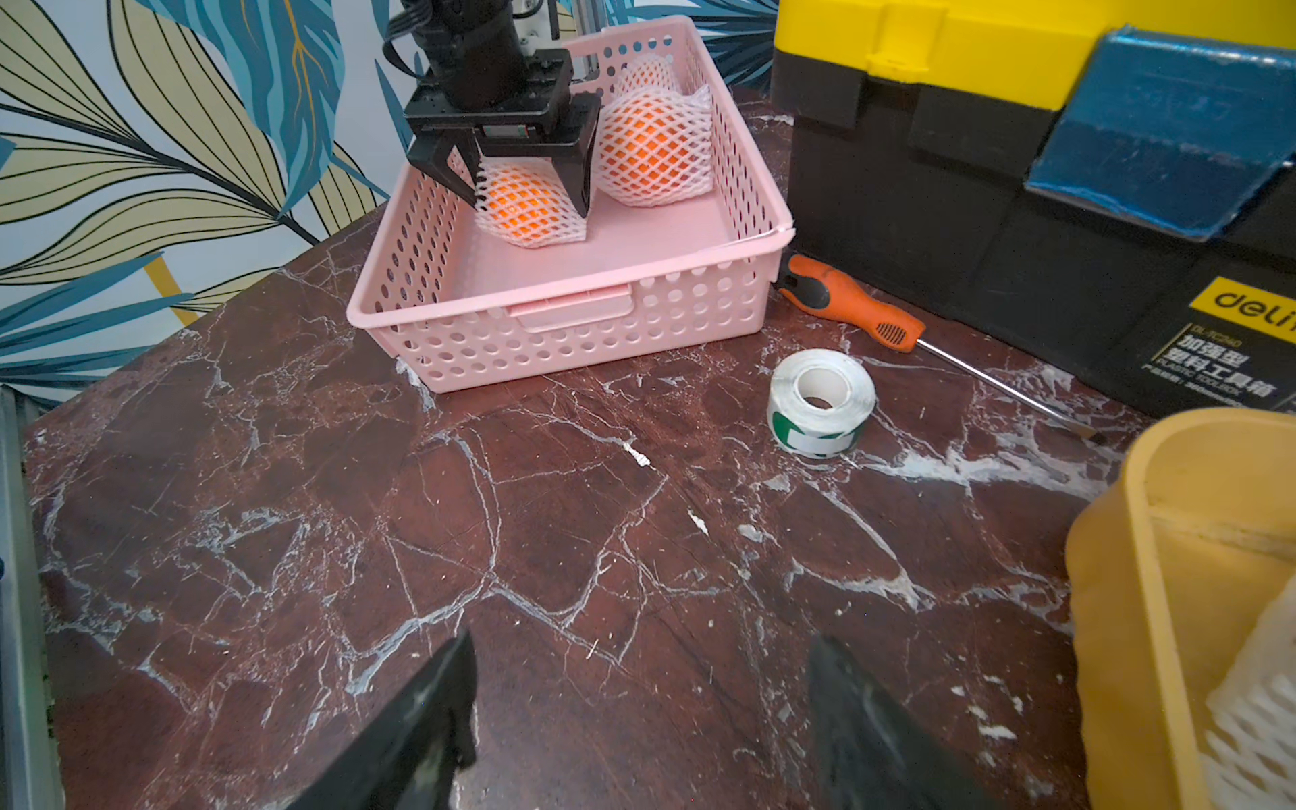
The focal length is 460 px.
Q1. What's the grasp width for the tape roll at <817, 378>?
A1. Approximately 5.3 centimetres.

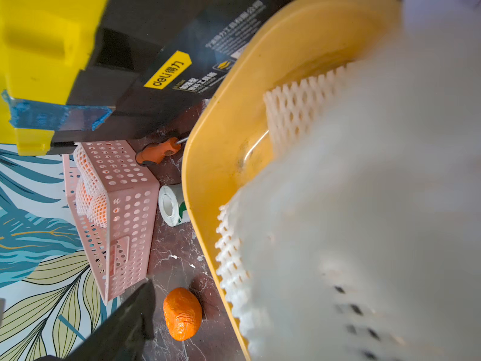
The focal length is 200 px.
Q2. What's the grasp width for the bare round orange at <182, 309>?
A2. Approximately 5.3 centimetres.

